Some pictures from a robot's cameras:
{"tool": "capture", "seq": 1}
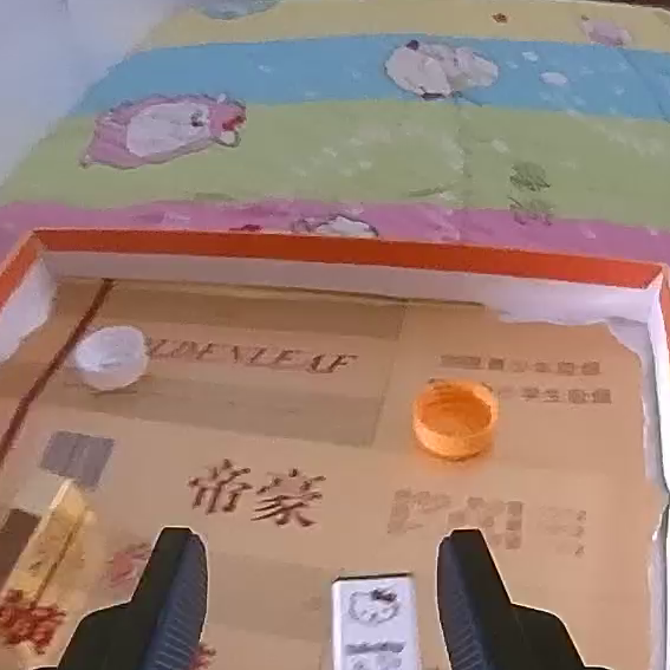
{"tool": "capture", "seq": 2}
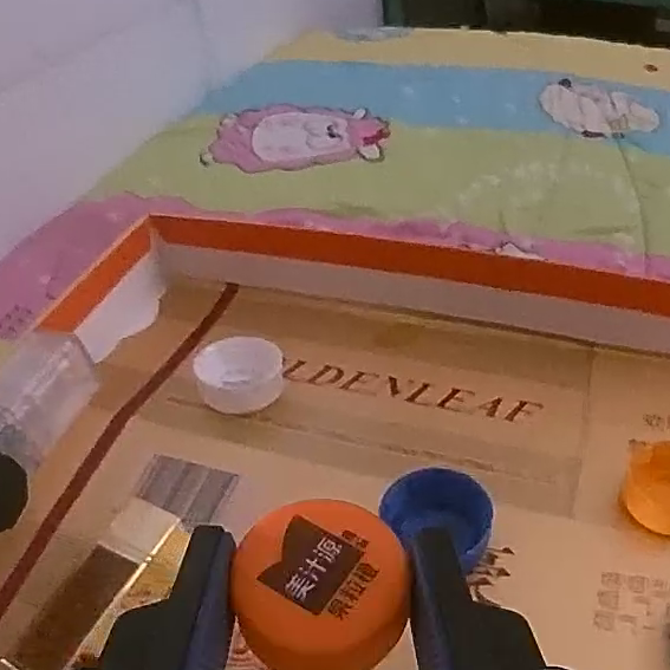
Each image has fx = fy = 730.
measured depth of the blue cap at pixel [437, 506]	19.7 cm
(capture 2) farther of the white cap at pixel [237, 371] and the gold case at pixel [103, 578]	the white cap
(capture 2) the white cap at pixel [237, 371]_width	3.2 cm
